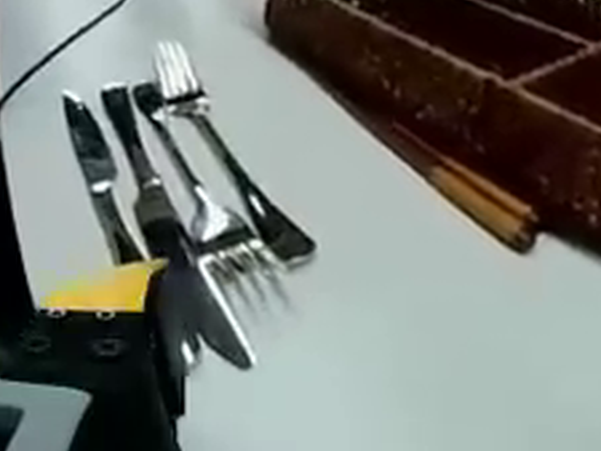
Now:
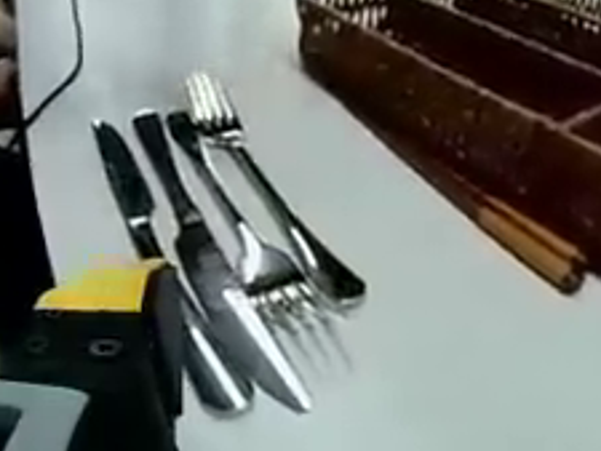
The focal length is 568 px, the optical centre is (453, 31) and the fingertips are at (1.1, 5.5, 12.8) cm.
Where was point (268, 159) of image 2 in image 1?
[229, 124]
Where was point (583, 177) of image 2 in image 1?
[541, 137]
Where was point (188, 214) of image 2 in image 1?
[148, 180]
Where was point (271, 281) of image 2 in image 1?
[222, 241]
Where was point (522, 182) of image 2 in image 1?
[479, 142]
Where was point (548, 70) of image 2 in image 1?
[510, 33]
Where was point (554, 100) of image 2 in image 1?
[511, 60]
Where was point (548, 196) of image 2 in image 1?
[512, 159]
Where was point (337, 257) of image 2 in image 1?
[289, 217]
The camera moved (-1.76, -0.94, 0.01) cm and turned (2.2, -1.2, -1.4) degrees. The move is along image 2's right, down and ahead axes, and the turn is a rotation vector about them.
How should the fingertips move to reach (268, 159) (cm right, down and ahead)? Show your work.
Same point in image 1: (229, 124)
Lens distortion: too large to triangulate
Depth ≈ 29.4 cm
Right of the camera ≈ -10.1 cm
Down from the camera ≈ 7.0 cm
Offset = (right, down, depth) - fingertips = (-10.1, 7.0, 29.4) - (1.1, 5.5, 12.8) = (-11.2, 1.5, 16.6) cm
Is that point where the fingertips would close? no
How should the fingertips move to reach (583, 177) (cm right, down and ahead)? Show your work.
Same point in image 1: (541, 137)
Lens distortion: too large to triangulate
Depth ≈ 23.5 cm
Right of the camera ≈ 5.6 cm
Down from the camera ≈ 6.3 cm
Offset = (right, down, depth) - fingertips = (5.6, 6.3, 23.5) - (1.1, 5.5, 12.8) = (4.5, 0.8, 10.7) cm
Is that point where the fingertips would close? no
